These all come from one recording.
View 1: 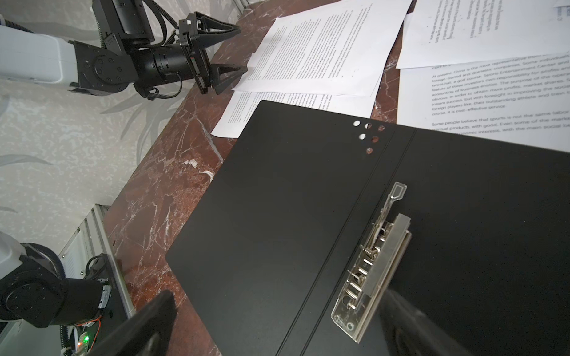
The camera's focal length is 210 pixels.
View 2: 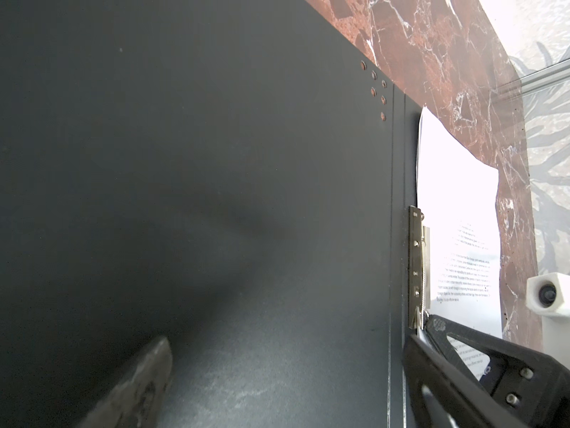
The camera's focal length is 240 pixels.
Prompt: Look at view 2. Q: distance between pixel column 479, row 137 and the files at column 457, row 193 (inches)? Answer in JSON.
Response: {"value_in": 5.7}

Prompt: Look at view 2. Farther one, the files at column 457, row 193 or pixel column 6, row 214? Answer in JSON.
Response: {"value": "files at column 457, row 193"}

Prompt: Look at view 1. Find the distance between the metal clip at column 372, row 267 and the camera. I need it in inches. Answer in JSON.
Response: {"value_in": 6.8}

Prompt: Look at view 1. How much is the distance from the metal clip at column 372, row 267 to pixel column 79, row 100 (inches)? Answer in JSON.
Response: {"value_in": 27.2}

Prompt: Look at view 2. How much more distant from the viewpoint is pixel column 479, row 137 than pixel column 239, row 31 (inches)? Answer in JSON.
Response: {"value_in": 9.2}

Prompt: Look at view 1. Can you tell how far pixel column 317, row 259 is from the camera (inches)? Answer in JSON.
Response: {"value_in": 8.6}

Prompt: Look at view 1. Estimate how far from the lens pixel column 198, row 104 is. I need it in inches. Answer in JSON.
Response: {"value_in": 20.1}

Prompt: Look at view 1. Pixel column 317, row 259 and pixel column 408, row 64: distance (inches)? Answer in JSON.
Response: {"value_in": 9.9}

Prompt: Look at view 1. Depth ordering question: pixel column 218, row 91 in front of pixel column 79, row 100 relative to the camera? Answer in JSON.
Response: {"value": true}

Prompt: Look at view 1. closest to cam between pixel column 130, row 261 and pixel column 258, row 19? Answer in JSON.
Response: {"value": "pixel column 130, row 261"}

